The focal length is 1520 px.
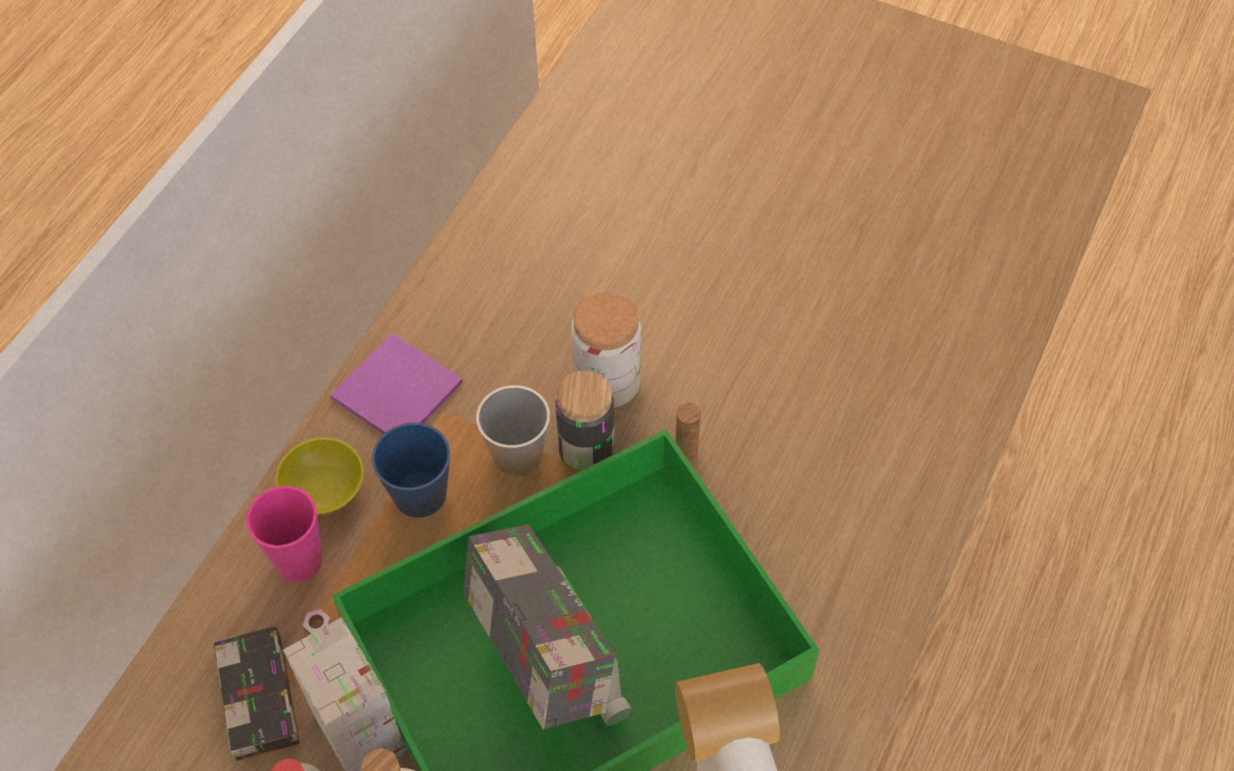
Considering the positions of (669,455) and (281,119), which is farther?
(281,119)

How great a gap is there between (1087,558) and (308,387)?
126.2 cm

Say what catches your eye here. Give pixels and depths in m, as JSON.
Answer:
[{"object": "jar", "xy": [608, 342], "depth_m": 1.659}]

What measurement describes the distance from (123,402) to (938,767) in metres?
1.279

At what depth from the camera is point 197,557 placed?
213.6 centimetres

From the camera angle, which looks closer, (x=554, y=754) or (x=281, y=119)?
(x=554, y=754)

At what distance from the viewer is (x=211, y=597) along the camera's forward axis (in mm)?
1641

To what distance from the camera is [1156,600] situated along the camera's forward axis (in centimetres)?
240.2

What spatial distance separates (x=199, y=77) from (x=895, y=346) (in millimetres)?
1783

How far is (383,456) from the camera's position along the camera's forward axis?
1.660 m

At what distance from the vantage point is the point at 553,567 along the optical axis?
1.502 metres

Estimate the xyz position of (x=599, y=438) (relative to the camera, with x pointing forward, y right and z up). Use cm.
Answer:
(165.5, -1.9, -5.7)

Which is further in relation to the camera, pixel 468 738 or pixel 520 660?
pixel 468 738

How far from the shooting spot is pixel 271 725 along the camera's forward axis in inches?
60.36

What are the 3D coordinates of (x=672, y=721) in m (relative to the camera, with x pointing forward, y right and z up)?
(1.557, 0.057, -0.345)

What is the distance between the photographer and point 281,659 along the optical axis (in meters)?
1.572

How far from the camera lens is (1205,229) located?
281.0 cm

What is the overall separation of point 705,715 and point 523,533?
46.2 centimetres
